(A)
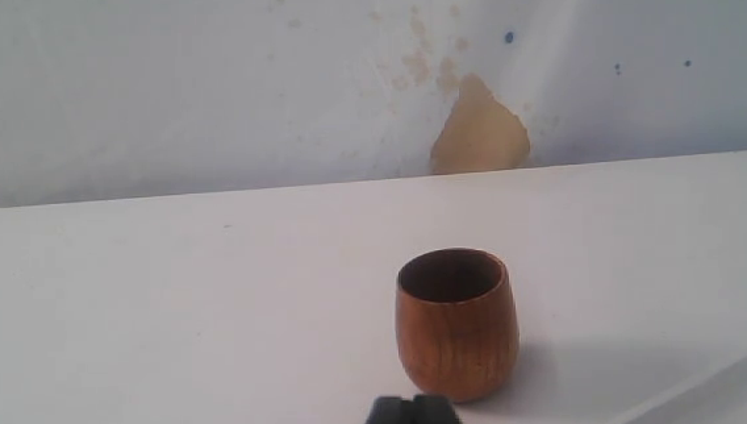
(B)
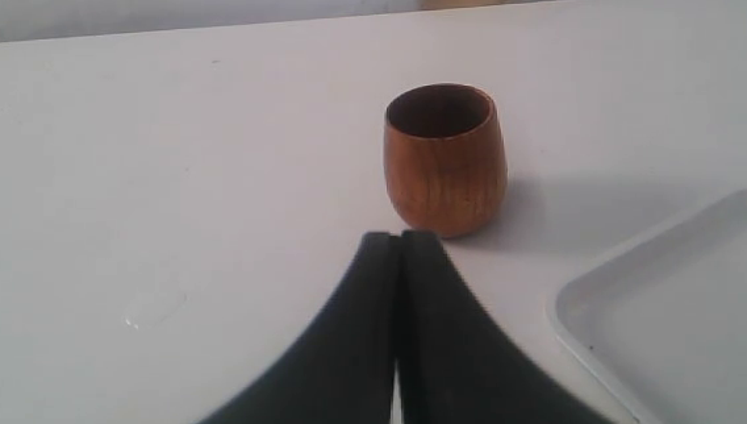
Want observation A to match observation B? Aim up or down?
down
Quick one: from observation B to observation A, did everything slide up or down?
down
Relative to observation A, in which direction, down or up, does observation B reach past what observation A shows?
down
